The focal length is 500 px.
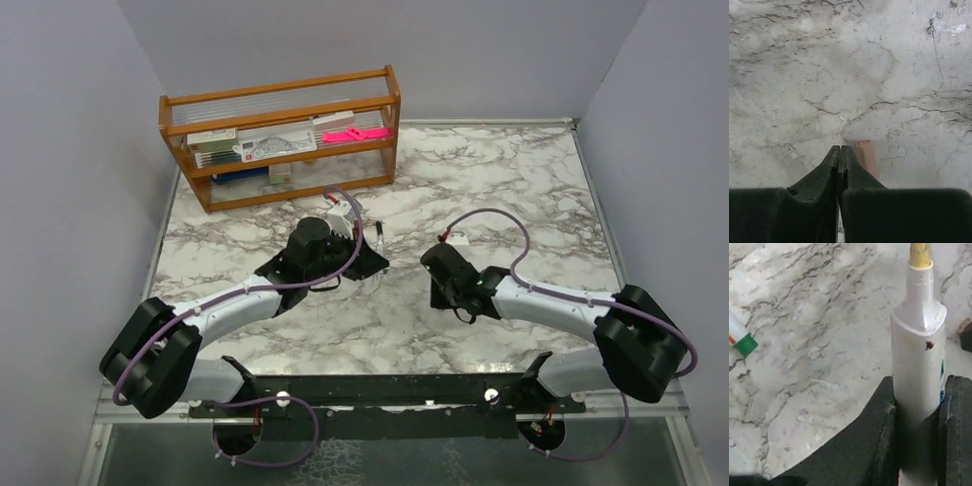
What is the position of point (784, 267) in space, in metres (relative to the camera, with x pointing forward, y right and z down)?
(0.271, -0.034, -0.052)

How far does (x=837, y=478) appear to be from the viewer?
78mm

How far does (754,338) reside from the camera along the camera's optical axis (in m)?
0.26

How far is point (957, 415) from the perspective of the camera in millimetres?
106

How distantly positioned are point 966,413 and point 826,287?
0.606 feet

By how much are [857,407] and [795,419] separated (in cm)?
3.5

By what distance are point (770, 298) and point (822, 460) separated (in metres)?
0.19

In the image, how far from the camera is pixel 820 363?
0.27m

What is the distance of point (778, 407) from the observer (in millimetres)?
261

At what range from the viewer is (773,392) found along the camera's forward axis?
26.0cm

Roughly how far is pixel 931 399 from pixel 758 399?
0.16 metres

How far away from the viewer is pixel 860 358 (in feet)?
0.93

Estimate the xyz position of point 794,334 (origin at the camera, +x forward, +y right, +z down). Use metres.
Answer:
(0.269, -0.028, -0.016)

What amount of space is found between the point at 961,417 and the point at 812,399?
16.9 cm

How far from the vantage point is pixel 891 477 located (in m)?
0.08

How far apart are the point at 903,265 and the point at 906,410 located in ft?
0.67

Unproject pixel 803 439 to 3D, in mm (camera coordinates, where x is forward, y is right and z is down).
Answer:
(264, -22, 38)

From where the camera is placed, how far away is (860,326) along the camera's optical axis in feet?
0.94
